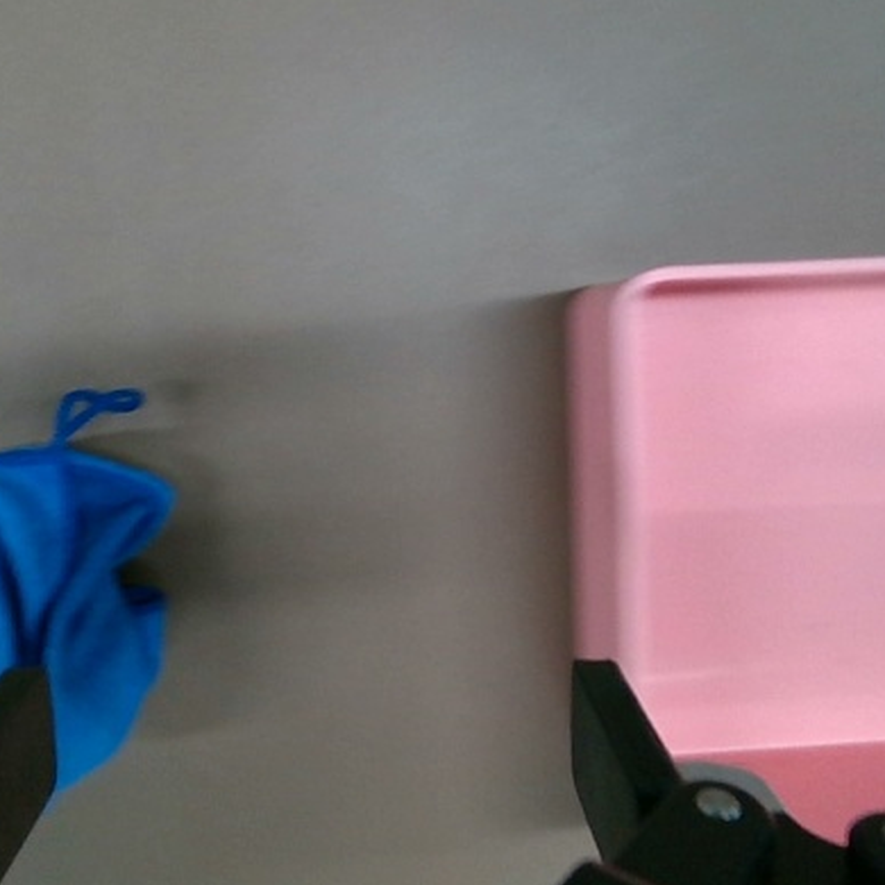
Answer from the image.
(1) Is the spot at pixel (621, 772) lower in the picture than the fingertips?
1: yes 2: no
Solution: 1
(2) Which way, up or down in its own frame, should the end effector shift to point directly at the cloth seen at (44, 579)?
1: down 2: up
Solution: 1
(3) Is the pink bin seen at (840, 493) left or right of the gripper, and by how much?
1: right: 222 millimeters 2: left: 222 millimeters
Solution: 1
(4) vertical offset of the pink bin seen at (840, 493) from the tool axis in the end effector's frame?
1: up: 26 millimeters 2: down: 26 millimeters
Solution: 2
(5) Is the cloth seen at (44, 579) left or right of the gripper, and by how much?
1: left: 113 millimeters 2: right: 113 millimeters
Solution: 1
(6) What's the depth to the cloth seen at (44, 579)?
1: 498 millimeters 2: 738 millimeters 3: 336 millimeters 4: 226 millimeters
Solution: 3
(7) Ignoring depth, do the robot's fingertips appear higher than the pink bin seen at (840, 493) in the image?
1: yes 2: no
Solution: 2
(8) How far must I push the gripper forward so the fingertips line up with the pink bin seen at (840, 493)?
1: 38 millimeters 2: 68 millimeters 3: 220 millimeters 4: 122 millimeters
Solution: 3
